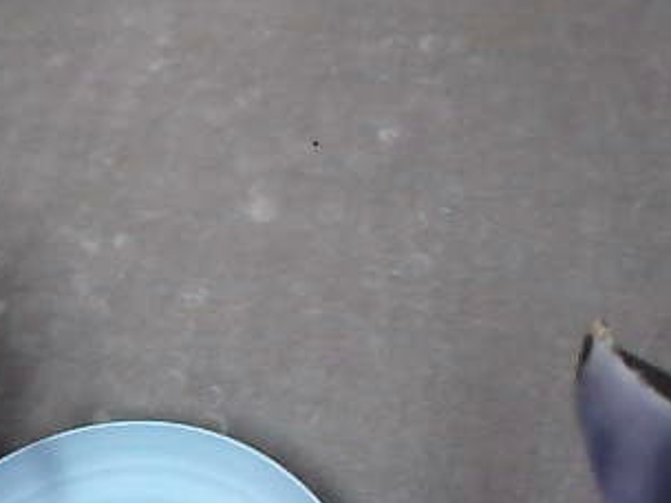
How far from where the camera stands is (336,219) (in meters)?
0.516

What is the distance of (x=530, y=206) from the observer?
51.9cm

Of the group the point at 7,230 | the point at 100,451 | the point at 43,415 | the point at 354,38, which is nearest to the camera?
the point at 100,451

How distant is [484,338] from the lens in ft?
1.541

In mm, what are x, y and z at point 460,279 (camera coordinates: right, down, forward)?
(60, 13, 491)

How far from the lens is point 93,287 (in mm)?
489

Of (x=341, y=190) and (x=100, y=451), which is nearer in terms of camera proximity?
(x=100, y=451)

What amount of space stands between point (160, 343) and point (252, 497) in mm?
96

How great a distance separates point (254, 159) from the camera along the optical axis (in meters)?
0.544

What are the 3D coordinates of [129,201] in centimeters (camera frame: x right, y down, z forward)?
(-11.1, -2.6, 52.6)

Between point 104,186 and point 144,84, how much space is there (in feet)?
0.274

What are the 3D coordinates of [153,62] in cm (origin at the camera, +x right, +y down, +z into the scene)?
(-11.2, -11.6, 59.9)

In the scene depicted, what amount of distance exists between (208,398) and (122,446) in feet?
0.166

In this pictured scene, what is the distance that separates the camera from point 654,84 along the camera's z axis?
0.573 meters

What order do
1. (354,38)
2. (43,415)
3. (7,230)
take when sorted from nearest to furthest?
(43,415)
(7,230)
(354,38)

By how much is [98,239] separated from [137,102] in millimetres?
107

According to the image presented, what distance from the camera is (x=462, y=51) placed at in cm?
59.7

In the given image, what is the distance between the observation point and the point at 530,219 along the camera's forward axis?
20.21 inches

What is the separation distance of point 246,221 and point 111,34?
0.186 meters

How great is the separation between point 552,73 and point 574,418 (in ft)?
0.730

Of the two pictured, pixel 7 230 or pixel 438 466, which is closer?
pixel 438 466

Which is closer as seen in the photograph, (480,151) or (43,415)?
(43,415)

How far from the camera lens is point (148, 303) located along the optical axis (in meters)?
0.483
